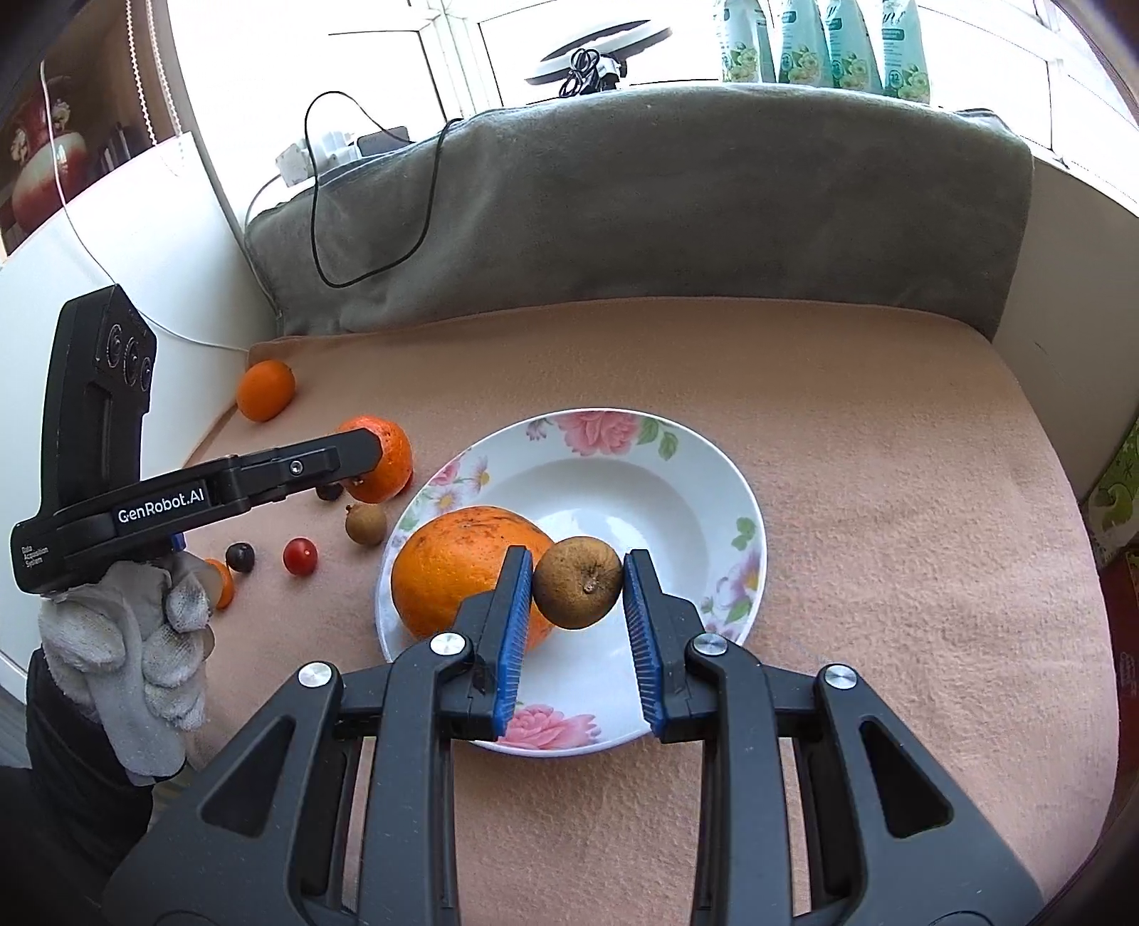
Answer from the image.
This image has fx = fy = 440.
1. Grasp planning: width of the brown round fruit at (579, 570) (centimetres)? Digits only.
2.6
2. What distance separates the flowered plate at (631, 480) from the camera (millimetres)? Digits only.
229
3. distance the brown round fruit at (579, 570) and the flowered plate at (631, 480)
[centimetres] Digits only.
11.9
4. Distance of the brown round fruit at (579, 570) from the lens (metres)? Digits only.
0.114
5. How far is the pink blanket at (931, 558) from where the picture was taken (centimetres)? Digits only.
15.9
